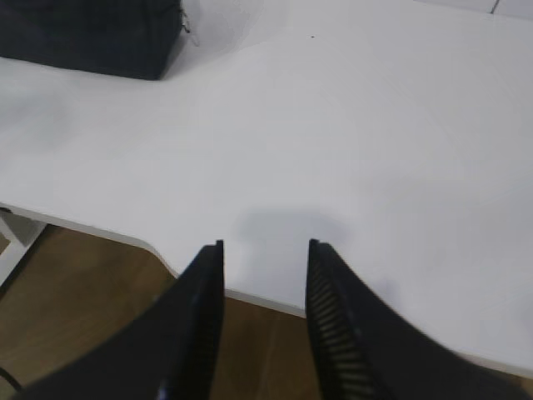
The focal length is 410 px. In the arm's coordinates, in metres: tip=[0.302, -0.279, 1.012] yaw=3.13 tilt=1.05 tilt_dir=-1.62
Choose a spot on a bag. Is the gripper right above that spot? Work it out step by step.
Bag: pixel (125, 37)
Going straight down, the gripper lands at: (238, 398)
Error right in the image ≈ -0.144 m
Error up in the image ≈ 0.378 m
Image right, in the arm's axes = (cos(yaw), sin(yaw)) = (cos(3.13), sin(3.13)) = (-1.000, 0.012)
Image up, in the arm's axes = (-sin(yaw), cos(yaw)) = (-0.012, -1.000)
Move = error right × image right + error up × image up = -0.144 × (-1.000, 0.012) + 0.378 × (-0.012, -1.000) = (0.139, -0.380) m
New position = tip + move = (0.302, -0.279) + (0.139, -0.380) = (0.441, -0.659) m
Distance to move = √(0.139² + (-0.380)²) = 0.405 m
Lined up (within 0.02 m)? 0.405 ≥ 0.02, so no
